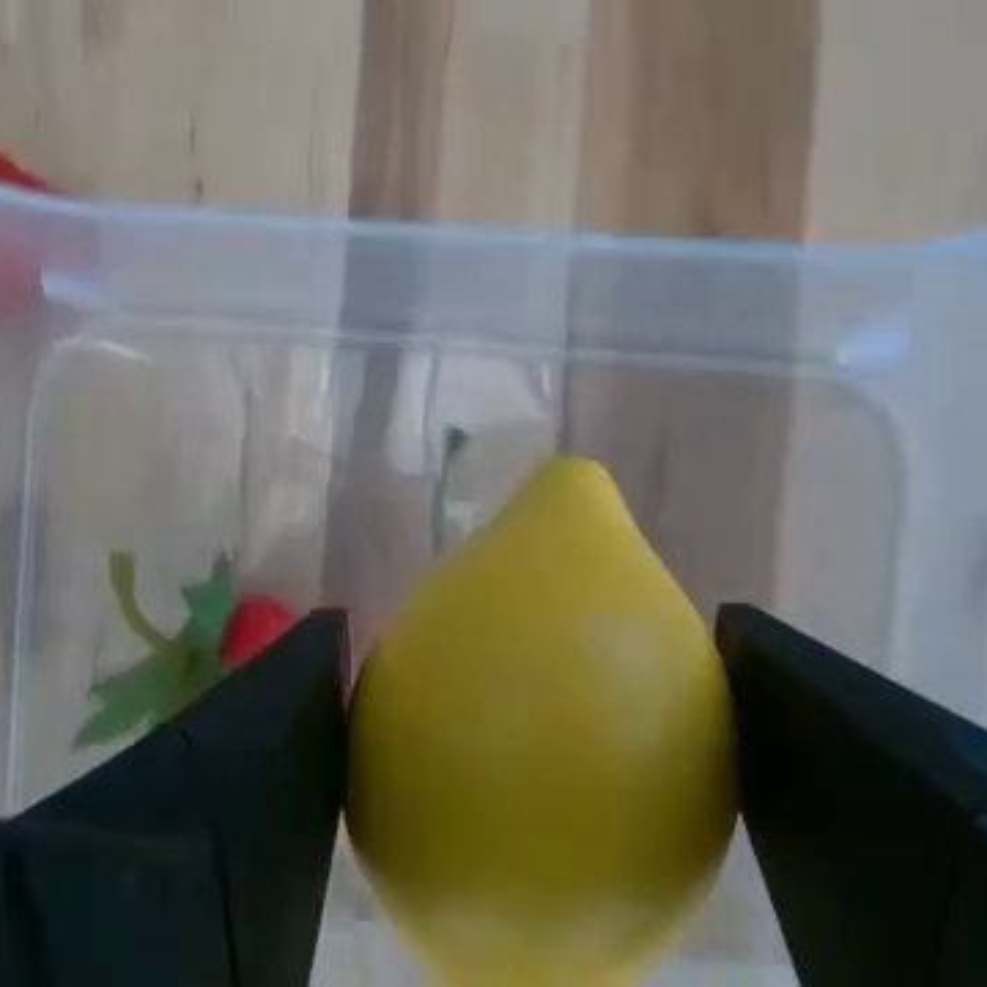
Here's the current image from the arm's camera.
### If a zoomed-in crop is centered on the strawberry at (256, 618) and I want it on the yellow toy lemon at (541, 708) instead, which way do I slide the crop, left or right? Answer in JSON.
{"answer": "right"}

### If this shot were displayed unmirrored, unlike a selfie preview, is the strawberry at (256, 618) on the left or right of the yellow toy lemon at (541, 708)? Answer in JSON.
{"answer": "left"}

